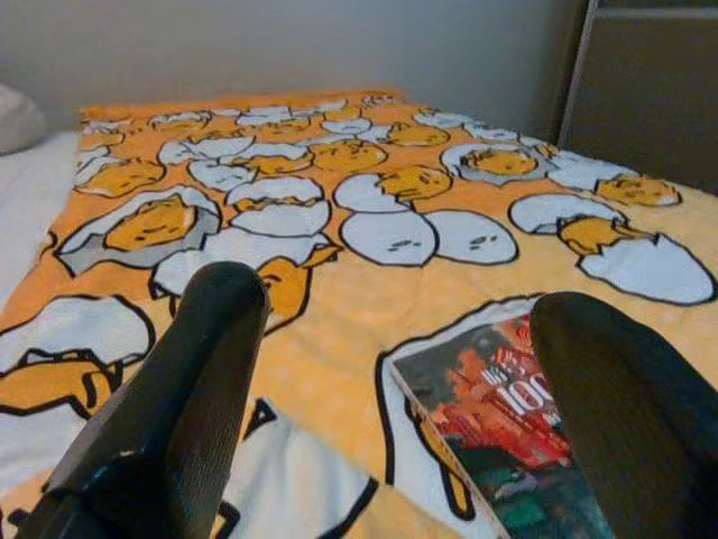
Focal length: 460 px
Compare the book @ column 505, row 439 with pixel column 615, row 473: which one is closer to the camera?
Pixel column 615, row 473.

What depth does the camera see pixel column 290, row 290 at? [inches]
16.9 in.

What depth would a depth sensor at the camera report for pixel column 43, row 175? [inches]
29.5 in.

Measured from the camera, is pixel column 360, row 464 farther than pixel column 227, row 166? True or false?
False.

